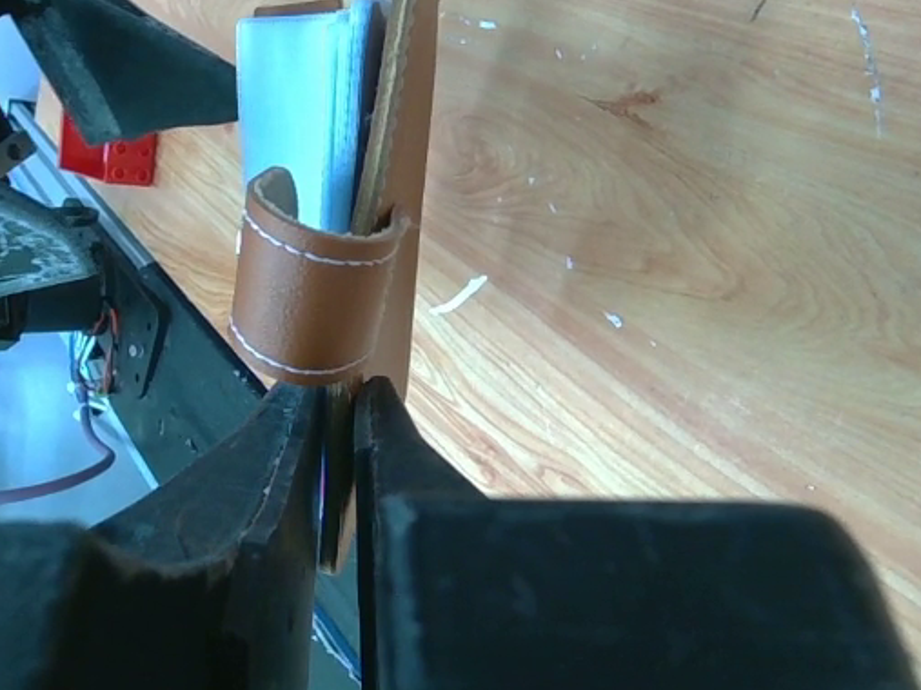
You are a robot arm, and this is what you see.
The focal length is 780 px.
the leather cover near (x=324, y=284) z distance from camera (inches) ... 4.3
